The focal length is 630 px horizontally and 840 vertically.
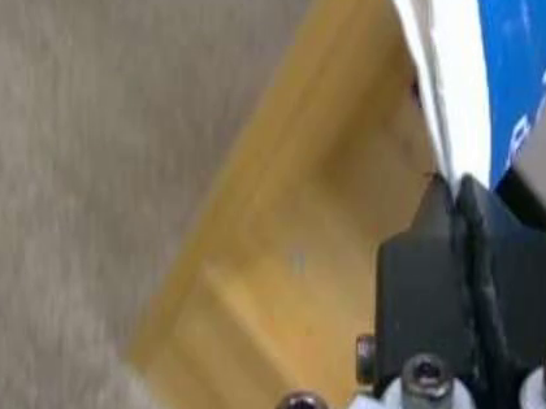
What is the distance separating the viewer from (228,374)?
0.485 m

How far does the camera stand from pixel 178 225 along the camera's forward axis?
25.43 inches

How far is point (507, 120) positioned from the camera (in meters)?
0.146

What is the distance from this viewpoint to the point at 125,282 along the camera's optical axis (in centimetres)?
58.3

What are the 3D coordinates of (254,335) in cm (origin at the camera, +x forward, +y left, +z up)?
(46.3, 1.1, -7.0)

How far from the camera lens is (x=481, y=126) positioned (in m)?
0.140

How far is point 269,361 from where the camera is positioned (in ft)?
1.508

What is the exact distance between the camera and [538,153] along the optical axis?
0.942 m

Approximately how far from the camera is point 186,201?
66.7cm

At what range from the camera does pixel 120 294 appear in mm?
572

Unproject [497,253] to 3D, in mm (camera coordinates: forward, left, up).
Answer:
(115, -42, -7)

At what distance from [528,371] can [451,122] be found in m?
0.054

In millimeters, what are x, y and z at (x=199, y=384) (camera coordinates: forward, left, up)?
(504, 53, -104)
